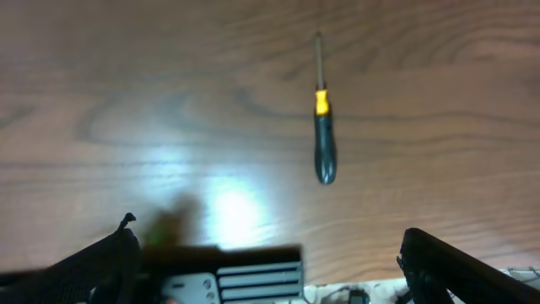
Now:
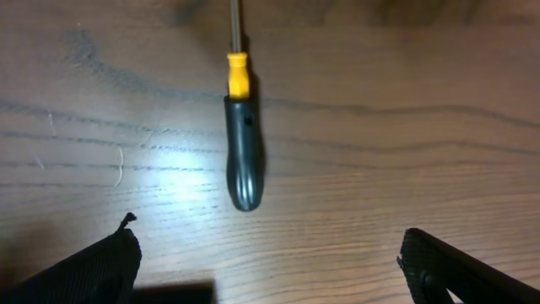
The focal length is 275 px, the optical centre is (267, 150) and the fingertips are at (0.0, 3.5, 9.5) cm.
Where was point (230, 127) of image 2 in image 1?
[317, 132]
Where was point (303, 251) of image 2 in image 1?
[362, 219]
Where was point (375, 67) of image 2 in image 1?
[400, 92]
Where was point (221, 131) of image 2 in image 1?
[310, 136]
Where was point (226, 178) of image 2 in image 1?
[315, 164]
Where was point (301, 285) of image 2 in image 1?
[362, 247]
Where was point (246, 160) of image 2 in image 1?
[327, 152]
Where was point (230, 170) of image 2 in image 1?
[318, 158]
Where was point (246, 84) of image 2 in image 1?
[326, 106]
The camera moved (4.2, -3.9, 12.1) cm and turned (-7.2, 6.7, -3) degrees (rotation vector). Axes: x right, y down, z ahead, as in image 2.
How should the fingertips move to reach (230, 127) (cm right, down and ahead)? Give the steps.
Match in image 1: (317, 132)
Lens distortion: small
With the camera's turn undone = (317, 132) rotated by (7.2, -6.7, 3) degrees = (287, 99)
Shift in x = 287 - 230 = 57 px
Pixels from centre = 287 - 267 = 20 px
Depth = (focal length · move right - pixels from centre · move ahead) / shift = (275 · 4.2 - 20 · 12.1) / 57 = (1155 - 242) / 57 = 913 / 57 = 16.0 cm
Right of the camera = (x - centre x) · depth / focal length = (230 - 267) · 16.0 / 275 = -2.2 cm
Down from the camera = (y - centre y) · depth / focal length = (127 - 150) · 16.0 / 275 = -1.3 cm
From the fingertips = (right, down, depth) - fingertips = (-2.2, -1.3, 16.0) - (0.0, 3.5, 9.5) = (-2.2, -4.8, 6.5) cm
Between the fingers? no
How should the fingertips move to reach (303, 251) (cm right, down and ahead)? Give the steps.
Match in image 1: (362, 219)
Lens distortion: small
With the camera's turn undone = (362, 219) rotated by (7.2, -6.7, 3) degrees = (323, 185)
Shift in y = 185 - 251 = -66 px
Pixels from centre = 185 - 150 = 35 px
Depth = (focal length · move down - pixels from centre · move ahead) / shift = (275 · (-3.9) - 35 · 12.1) / (-66) = (-1072.5 - 423.5) / (-66) = -1496 / (-66) = 22.7 cm
Right of the camera = (x - centre x) · depth / focal length = (303 - 267) · 22.7 / 275 = 3.0 cm
Down from the camera = (y - centre y) · depth / focal length = (251 - 150) · 22.7 / 275 = 8.3 cm
From the fingertips = (right, down, depth) - fingertips = (3.0, 8.3, 22.7) - (0.0, 3.5, 9.5) = (3.0, 4.8, 13.2) cm
Between the fingers? no
